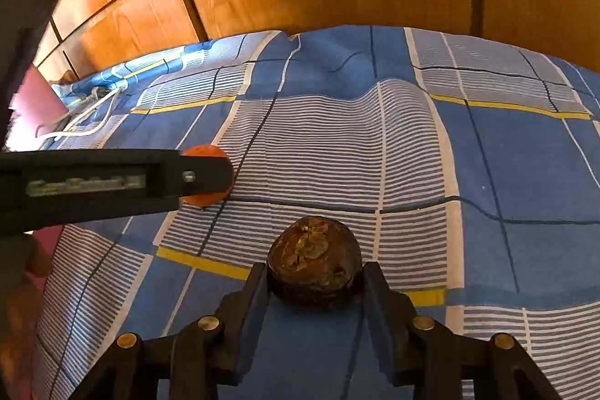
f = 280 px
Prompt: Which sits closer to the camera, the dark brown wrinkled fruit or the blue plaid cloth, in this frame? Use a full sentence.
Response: Comparing the dark brown wrinkled fruit with the blue plaid cloth, the nearer to the camera is the dark brown wrinkled fruit.

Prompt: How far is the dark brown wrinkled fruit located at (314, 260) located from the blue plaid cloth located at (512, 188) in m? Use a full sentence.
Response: From the dark brown wrinkled fruit located at (314, 260) to the blue plaid cloth located at (512, 188) it is 0.124 m.

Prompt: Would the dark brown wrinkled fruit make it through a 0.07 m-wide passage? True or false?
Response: True

